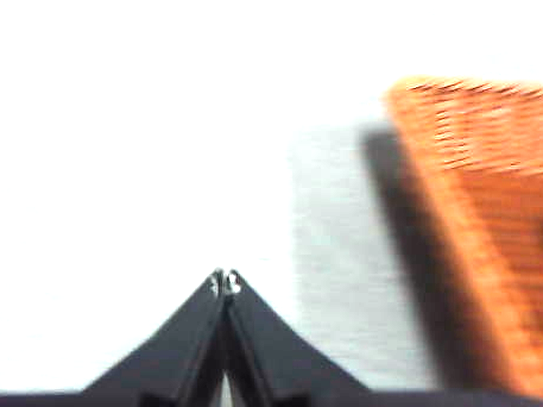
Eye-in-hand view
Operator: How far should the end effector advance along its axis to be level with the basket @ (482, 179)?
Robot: 0.237 meters.
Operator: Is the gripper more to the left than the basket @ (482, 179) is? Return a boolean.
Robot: True
